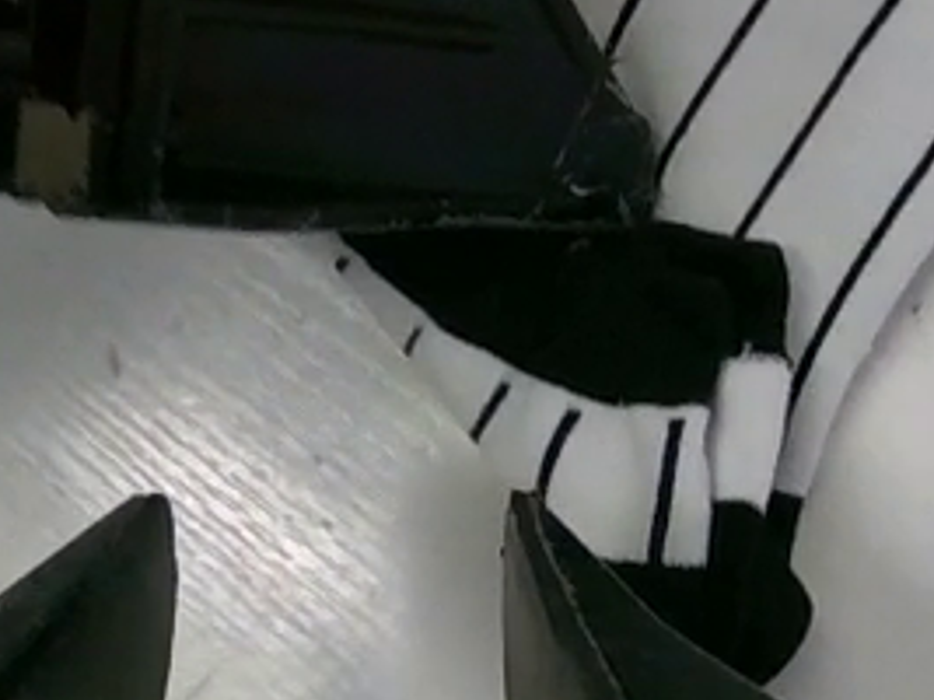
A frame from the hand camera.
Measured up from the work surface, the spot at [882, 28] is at 0 cm.
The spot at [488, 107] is 3 cm above the work surface.
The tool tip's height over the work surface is 6 cm.
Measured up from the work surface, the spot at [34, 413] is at 0 cm.
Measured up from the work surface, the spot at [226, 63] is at 6 cm.
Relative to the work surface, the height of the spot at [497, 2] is 4 cm.
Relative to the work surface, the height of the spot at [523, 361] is 2 cm.
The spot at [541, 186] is 2 cm above the work surface.
